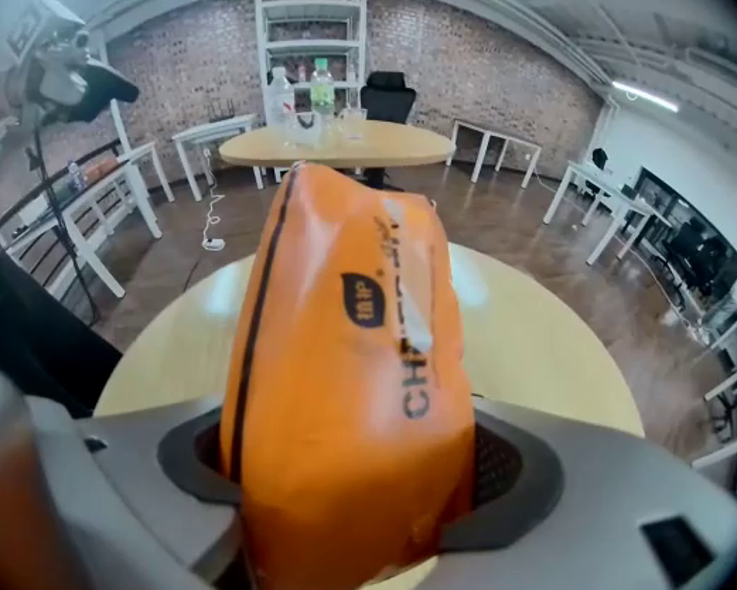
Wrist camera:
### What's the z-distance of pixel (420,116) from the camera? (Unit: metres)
Roughly 2.46 m

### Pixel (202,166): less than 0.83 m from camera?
No

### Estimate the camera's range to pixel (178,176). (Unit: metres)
Roughly 2.15 m

